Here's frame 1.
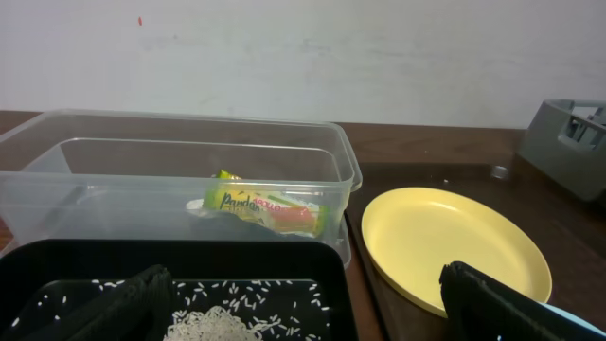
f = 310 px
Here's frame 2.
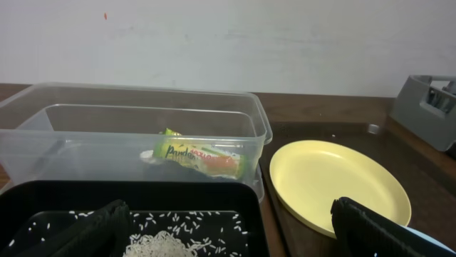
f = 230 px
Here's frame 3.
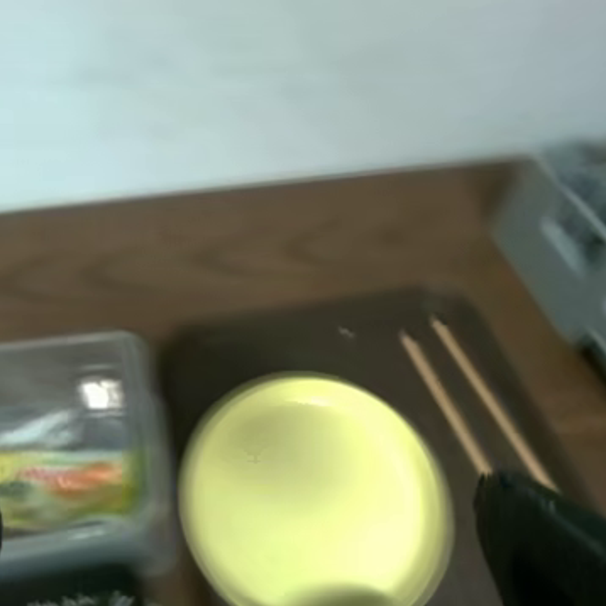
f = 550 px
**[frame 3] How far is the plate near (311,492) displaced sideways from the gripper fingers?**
5.8 cm right

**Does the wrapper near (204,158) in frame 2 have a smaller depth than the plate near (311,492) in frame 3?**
Yes

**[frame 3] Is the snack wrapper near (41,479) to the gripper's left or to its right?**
Left

